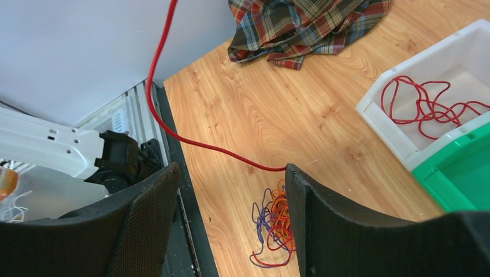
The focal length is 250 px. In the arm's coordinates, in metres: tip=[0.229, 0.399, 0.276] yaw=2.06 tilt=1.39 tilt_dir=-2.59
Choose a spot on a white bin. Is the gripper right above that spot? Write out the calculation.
White bin: at (453, 62)
Where the gripper would land: (301, 233)
Error right in the picture ≈ 0.248 m
Error up in the picture ≈ 0.211 m
Picture right, in the arm's axes = (cos(yaw), sin(yaw)) = (cos(2.06), sin(2.06)) = (-0.470, 0.883)
Picture up, in the arm's axes = (-sin(yaw), cos(yaw)) = (-0.883, -0.470)
Move = error right × picture right + error up × picture up = 0.248 × (-0.470, 0.883) + 0.211 × (-0.883, -0.470) = (-0.303, 0.120) m
Target = tip + move = (0.229, 0.399) + (-0.303, 0.120) = (-0.074, 0.519) m
Length of the move = √((-0.303)² + 0.120²) = 0.326 m
Lined up (within 0.02 m)? 0.326 ≥ 0.02, so no
